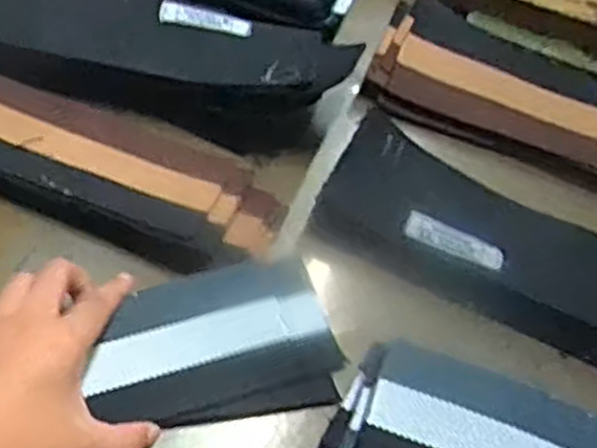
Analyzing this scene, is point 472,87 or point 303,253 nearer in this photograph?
point 303,253

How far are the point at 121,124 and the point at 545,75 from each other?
337 mm

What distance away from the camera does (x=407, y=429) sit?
15.47 inches

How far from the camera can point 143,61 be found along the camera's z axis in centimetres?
52.3

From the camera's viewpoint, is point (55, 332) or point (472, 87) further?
point (472, 87)

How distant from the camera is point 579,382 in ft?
1.655

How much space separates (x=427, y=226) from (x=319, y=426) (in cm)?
14.6

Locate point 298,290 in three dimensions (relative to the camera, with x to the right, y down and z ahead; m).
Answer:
(-0.001, 0.042, 0.474)

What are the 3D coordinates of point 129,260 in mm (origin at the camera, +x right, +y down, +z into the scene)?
(-105, 22, 460)

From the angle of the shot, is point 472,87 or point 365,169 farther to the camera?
point 472,87

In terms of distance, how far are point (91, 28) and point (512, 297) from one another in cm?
33.6

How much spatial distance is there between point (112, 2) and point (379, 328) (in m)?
0.295

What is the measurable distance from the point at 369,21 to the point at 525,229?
0.674 feet

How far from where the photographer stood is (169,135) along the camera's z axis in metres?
0.518

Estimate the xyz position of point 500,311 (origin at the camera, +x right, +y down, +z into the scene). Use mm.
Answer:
(126, 57, 509)

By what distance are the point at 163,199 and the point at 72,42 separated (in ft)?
0.471

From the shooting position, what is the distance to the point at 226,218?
0.475m

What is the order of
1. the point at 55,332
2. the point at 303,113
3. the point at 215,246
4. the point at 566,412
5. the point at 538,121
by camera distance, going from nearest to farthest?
the point at 55,332, the point at 566,412, the point at 215,246, the point at 303,113, the point at 538,121

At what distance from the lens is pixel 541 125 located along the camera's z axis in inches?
23.00

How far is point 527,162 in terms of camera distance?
582 mm

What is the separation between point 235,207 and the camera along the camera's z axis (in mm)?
480

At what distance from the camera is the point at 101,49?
52.5cm

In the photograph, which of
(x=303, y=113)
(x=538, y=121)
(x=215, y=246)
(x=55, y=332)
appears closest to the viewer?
(x=55, y=332)
